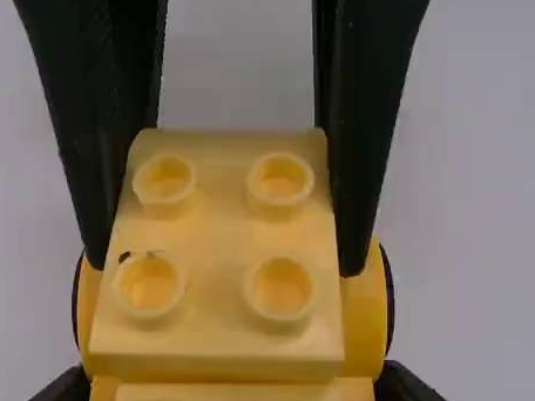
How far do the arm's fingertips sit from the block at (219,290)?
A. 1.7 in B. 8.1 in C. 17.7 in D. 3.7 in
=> A
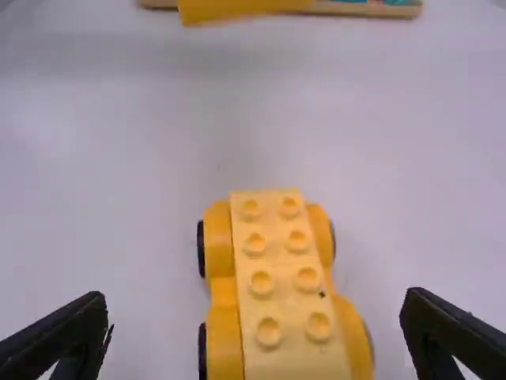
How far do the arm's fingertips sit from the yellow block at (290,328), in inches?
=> 0.5 in
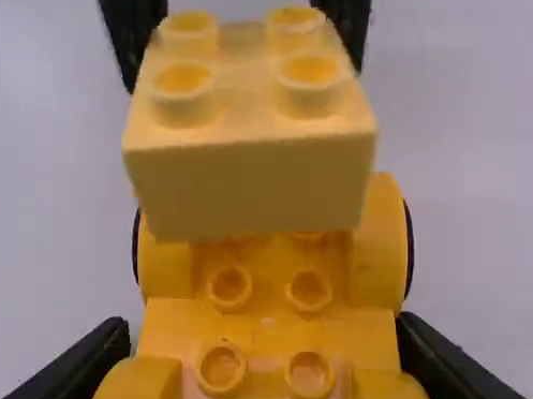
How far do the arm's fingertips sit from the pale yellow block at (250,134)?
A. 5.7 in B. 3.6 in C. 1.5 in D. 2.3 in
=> D
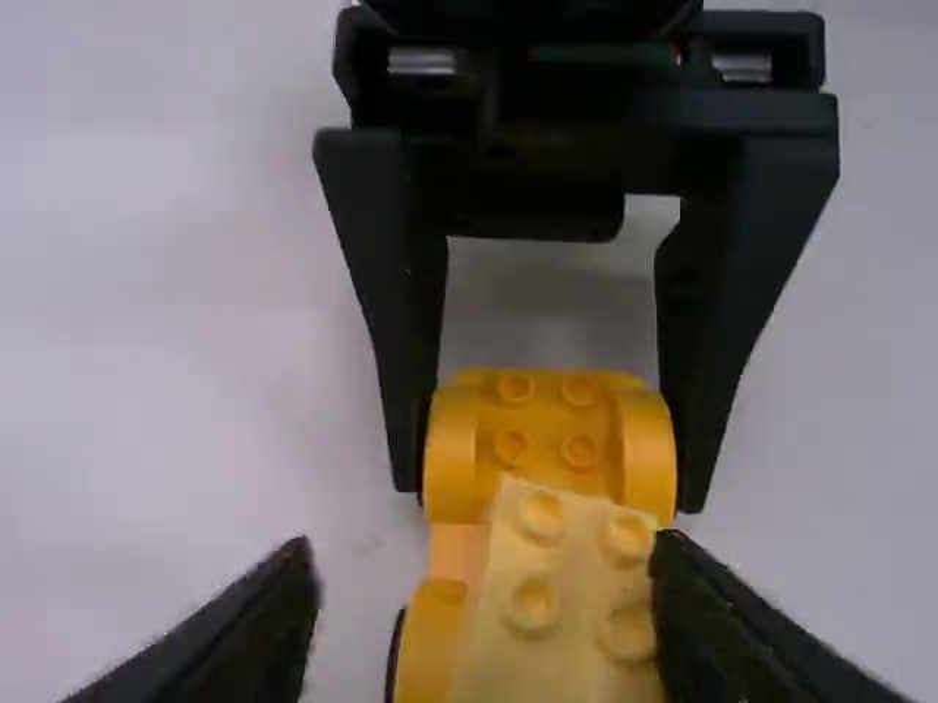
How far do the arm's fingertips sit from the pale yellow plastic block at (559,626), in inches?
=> 0.6 in
